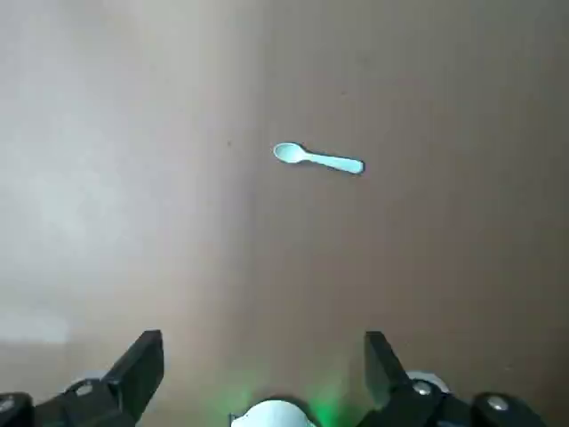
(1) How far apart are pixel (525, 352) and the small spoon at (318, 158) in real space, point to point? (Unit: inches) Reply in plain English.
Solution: Measured point to point, pixel (525, 352) and the small spoon at (318, 158) are 22.4 inches apart.
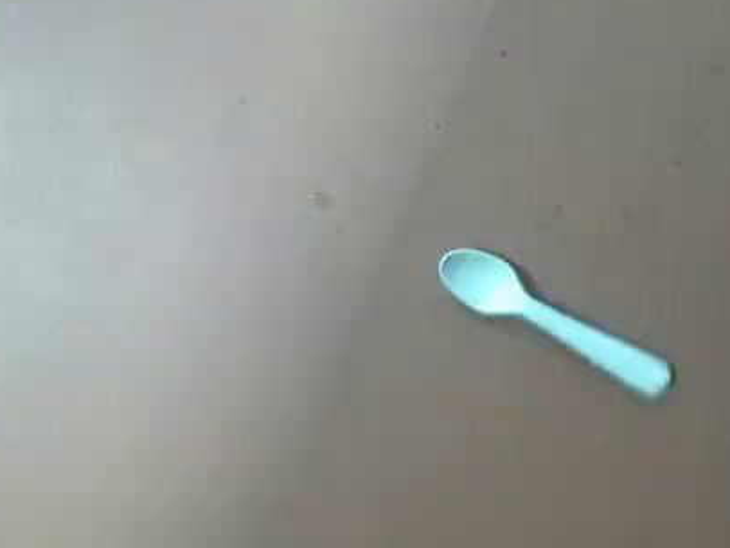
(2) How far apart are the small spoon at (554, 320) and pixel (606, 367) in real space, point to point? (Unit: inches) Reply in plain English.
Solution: Measured point to point, the small spoon at (554, 320) and pixel (606, 367) are 1.7 inches apart.
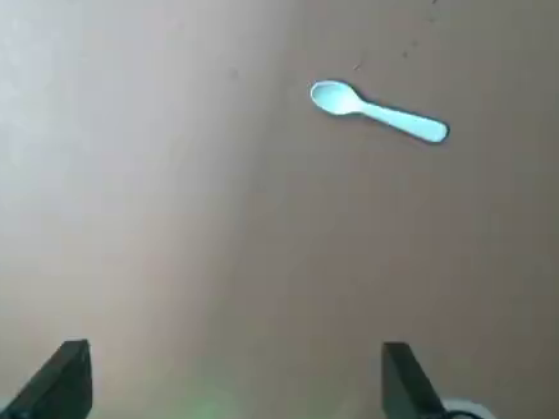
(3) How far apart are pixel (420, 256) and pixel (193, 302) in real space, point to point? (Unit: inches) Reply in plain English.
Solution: Measured point to point, pixel (420, 256) and pixel (193, 302) are 11.2 inches apart.
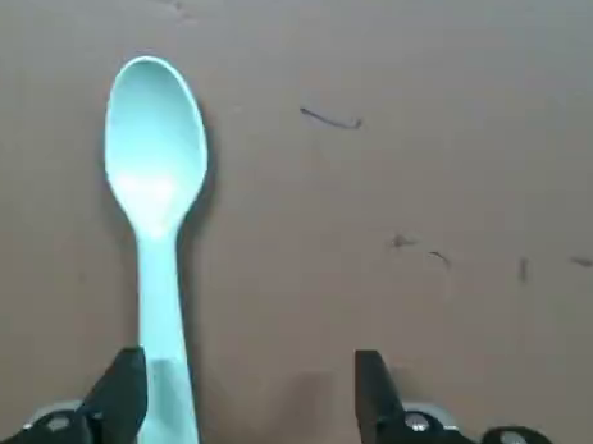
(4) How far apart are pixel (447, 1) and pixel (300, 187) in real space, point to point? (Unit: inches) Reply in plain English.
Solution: Measured point to point, pixel (447, 1) and pixel (300, 187) are 2.9 inches apart.
